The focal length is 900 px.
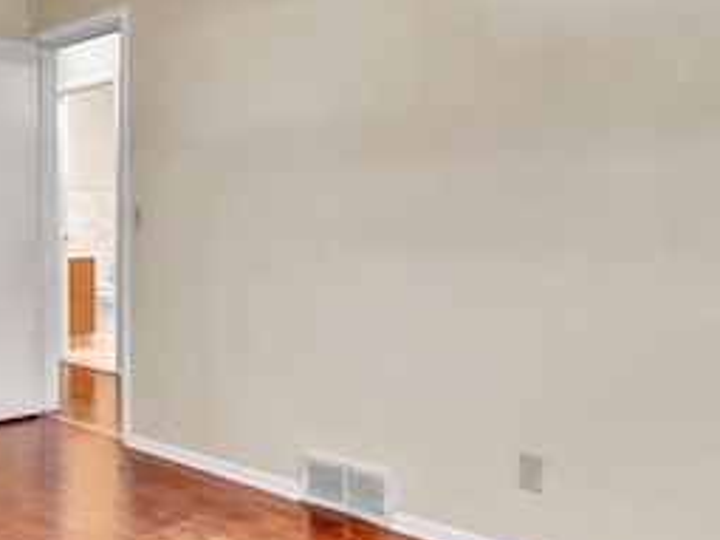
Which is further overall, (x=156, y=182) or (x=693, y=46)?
(x=156, y=182)

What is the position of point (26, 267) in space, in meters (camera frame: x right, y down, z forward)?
(-1.92, -0.01, 4.90)

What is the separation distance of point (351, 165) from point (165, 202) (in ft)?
3.94

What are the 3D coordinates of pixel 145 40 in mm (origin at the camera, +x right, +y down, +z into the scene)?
(-1081, -1155, 4350)

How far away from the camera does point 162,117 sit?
4.29 metres

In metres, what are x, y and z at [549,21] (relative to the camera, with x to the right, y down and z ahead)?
(0.58, -0.80, 3.02)

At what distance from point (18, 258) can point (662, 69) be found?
351cm

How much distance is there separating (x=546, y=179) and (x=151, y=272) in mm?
2143

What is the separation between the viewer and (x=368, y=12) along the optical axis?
11.4ft

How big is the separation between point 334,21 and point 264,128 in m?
0.57

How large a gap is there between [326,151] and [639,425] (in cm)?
152

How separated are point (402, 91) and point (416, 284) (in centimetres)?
71

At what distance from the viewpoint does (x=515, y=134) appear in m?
3.11

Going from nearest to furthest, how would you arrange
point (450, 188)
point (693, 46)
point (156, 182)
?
point (693, 46)
point (450, 188)
point (156, 182)

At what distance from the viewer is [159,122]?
431 cm

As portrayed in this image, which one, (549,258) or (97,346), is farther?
(97,346)

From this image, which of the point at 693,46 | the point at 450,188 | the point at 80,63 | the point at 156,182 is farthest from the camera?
the point at 80,63

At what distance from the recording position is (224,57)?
13.1 feet

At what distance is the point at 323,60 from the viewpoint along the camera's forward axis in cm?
362

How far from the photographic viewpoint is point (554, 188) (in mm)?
3043

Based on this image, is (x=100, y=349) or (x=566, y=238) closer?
(x=566, y=238)

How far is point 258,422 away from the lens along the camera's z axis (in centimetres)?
395

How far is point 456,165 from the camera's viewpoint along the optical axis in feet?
10.7
